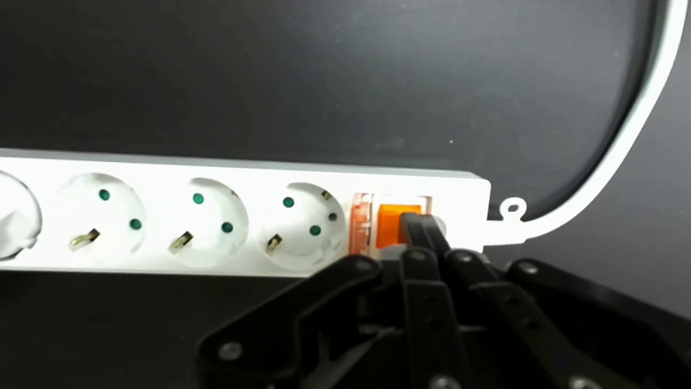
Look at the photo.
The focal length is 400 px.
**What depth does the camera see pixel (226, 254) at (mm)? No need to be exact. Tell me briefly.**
That's 182 mm.

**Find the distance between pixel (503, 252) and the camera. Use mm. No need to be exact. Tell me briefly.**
Approximately 228 mm.

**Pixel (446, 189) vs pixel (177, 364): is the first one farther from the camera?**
nope

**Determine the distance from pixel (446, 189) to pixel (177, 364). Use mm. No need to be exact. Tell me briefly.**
About 177 mm apart.

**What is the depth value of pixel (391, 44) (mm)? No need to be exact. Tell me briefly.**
I'd estimate 202 mm.

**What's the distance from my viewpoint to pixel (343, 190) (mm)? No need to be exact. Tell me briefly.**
About 174 mm from the camera.

